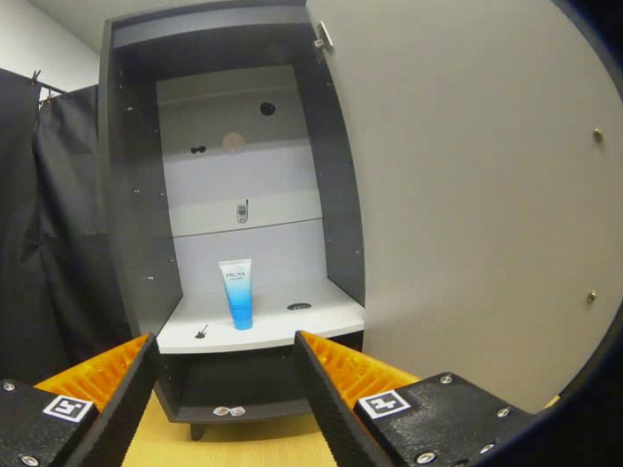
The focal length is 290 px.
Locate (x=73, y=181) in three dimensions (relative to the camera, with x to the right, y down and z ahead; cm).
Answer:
(-78.8, -18.9, 70.0)

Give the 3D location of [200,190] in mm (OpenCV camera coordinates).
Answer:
(-234, -104, 568)

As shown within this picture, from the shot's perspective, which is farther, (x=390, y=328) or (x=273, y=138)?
(x=273, y=138)

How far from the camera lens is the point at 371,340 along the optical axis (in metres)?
0.402

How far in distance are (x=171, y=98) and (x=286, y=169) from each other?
0.327 m

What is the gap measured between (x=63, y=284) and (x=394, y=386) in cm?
103.9

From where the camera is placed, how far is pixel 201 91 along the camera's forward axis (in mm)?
534

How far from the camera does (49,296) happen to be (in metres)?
0.641

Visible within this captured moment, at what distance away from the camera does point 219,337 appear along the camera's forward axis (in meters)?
0.381

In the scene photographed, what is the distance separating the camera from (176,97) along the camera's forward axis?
1.708ft

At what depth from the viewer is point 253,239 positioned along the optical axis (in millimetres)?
613

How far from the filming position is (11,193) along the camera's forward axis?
0.527 m

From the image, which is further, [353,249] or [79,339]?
[79,339]

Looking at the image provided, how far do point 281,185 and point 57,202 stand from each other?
29.99 inches

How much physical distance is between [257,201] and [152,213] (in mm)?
229

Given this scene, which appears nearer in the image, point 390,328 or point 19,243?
point 390,328

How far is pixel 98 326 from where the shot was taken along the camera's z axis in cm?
74.3
